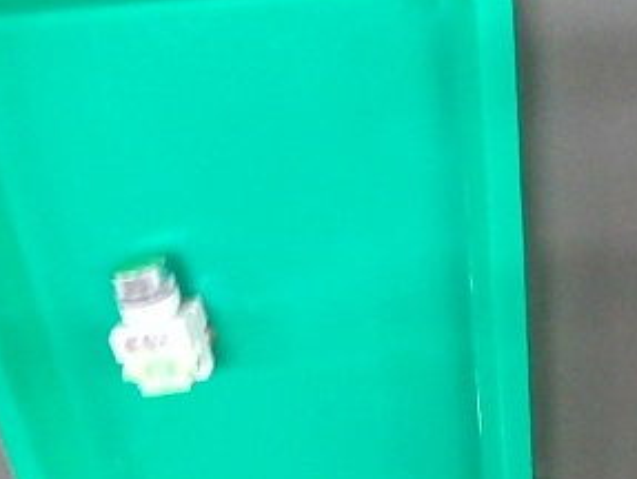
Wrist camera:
green tray pixel ... (322, 76)
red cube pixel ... not in the image
